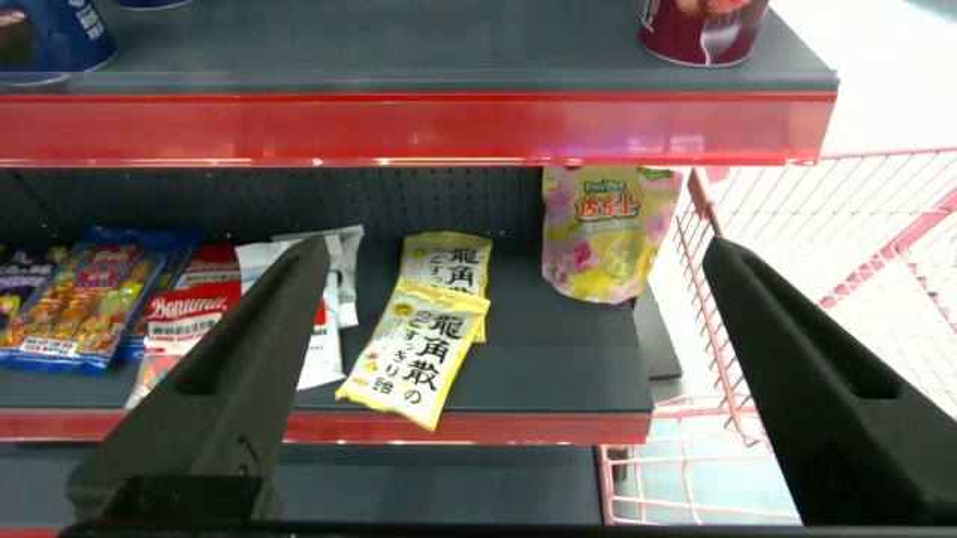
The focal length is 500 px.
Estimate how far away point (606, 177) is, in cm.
62.0
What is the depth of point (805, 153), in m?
0.29
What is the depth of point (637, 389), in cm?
61.0
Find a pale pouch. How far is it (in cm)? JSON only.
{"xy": [410, 359], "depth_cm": 61.3}
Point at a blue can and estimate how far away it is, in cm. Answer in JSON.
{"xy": [57, 44], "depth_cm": 27.8}
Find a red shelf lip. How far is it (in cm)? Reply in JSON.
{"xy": [554, 127], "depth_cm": 28.1}
